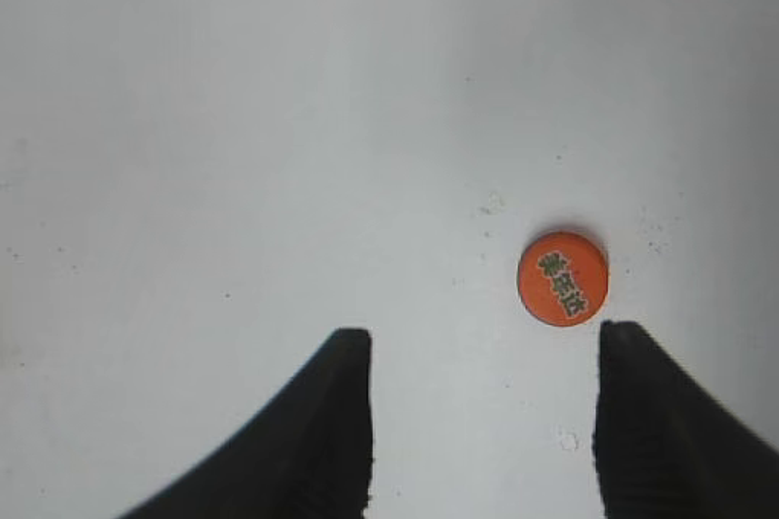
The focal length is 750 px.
tool tip to the cap seen at 564,278, distance please
118 mm.
